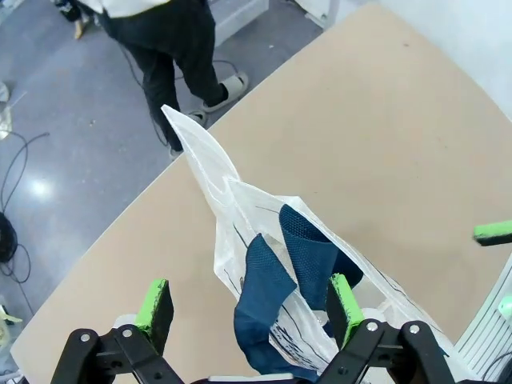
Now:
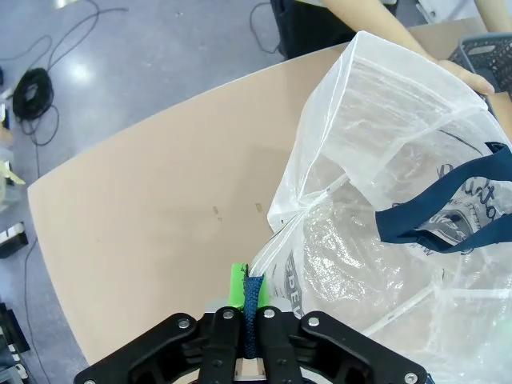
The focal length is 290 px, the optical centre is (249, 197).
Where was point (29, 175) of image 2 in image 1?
[23, 311]
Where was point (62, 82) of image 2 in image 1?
[20, 218]
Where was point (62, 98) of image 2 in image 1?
[24, 234]
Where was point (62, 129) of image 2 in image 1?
[34, 263]
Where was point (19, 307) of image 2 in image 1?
out of view
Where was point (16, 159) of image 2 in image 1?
[7, 300]
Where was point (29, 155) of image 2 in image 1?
[16, 293]
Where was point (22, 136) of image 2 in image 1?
[4, 278]
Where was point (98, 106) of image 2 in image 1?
[56, 234]
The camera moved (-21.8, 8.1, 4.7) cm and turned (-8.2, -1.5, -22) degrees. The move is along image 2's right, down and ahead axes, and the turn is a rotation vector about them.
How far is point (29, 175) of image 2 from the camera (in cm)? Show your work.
In image 1: (23, 311)
Lens distortion: too large to triangulate
Depth by eye ≈ 137.2 cm
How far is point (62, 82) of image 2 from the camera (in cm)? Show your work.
In image 1: (20, 218)
Lens distortion: too large to triangulate
Depth by eye ≈ 140.0 cm
